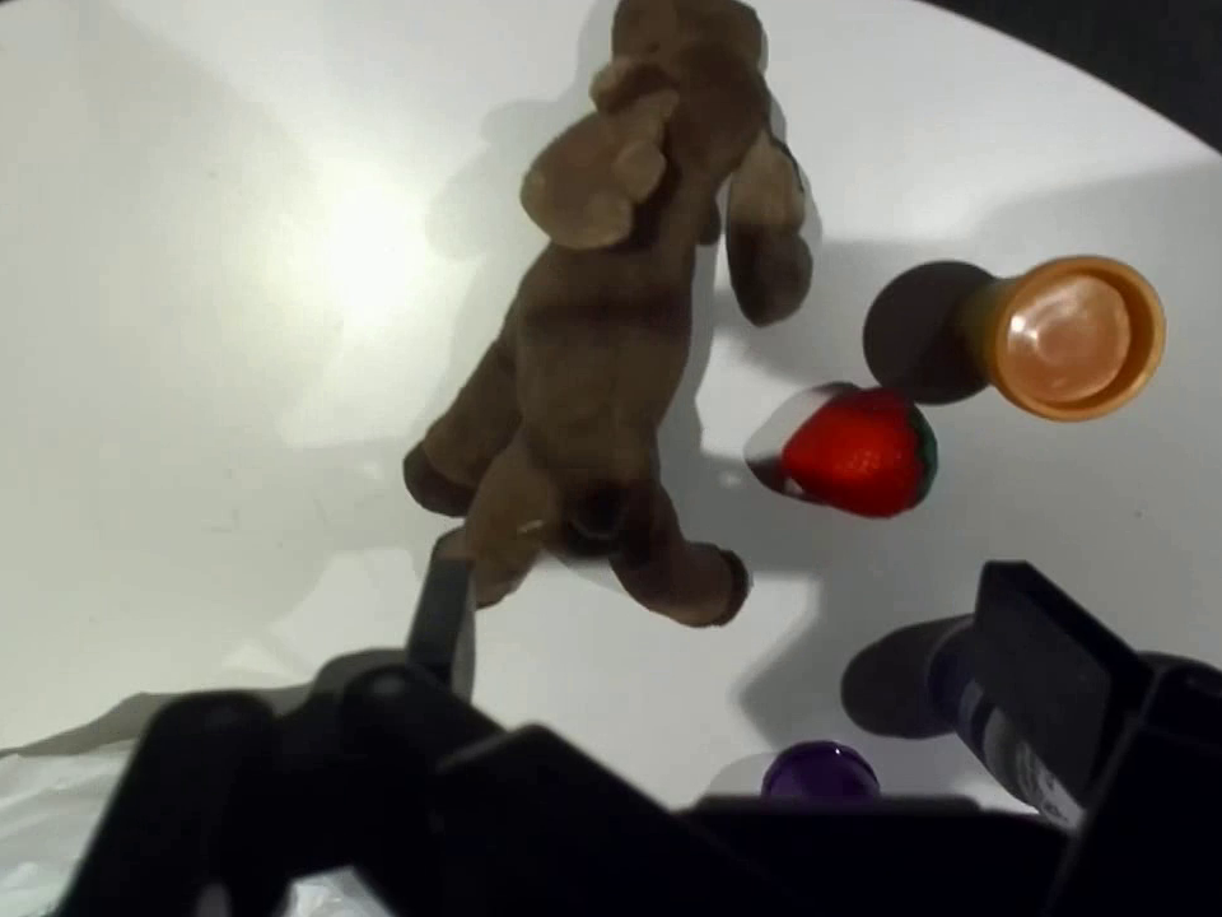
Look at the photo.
1. how wide the red strawberry-like ball is?
4.5cm
2. From where the camera stands, is the purple container or the red strawberry-like ball closer?
the red strawberry-like ball
